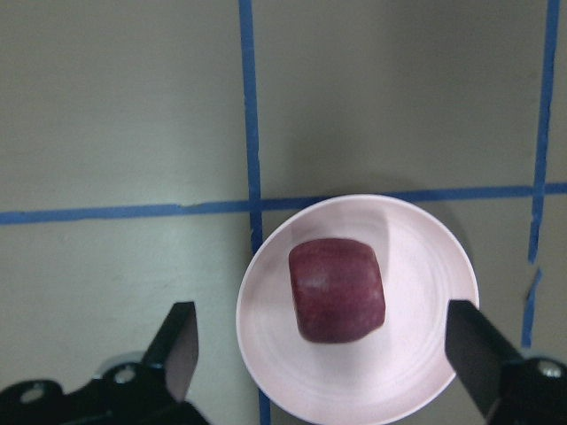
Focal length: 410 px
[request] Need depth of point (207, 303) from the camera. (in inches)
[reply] 14.0
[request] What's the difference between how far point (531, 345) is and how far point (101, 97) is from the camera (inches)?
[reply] 2.3
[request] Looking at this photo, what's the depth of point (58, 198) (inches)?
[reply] 13.1
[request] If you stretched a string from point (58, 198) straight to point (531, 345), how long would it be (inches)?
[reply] 16.9
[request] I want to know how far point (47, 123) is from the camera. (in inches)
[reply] 12.7
